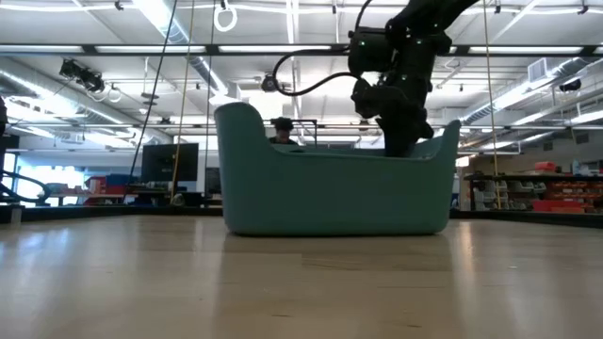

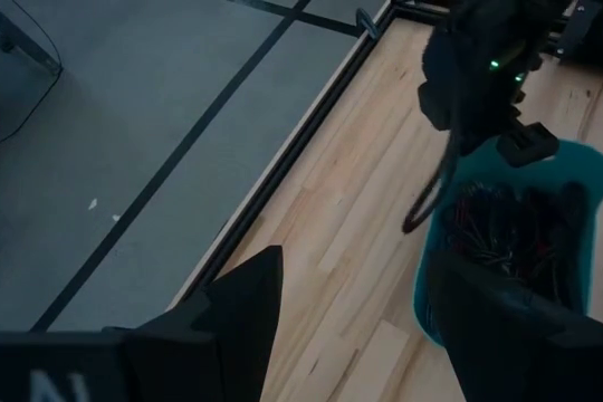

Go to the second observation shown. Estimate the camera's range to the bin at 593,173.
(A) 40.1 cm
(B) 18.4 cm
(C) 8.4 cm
(A)

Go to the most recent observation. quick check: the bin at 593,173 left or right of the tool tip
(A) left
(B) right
(B)

